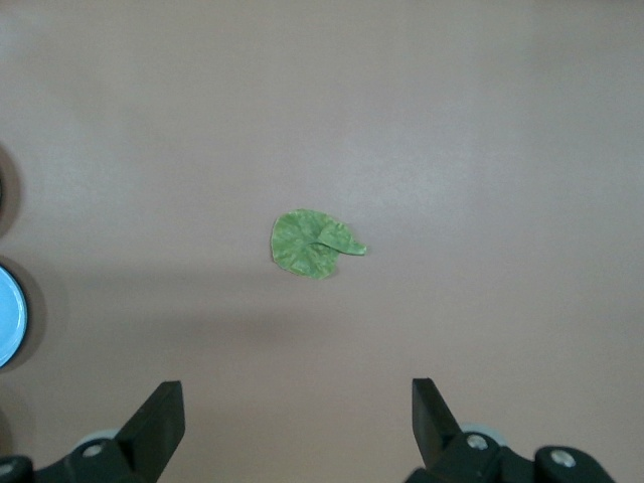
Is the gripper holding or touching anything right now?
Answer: No, nothing
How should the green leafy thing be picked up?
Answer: Gently, with a light pinch
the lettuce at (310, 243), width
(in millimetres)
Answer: 139 mm
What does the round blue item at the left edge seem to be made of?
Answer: Possibly plastic, but hard to tell
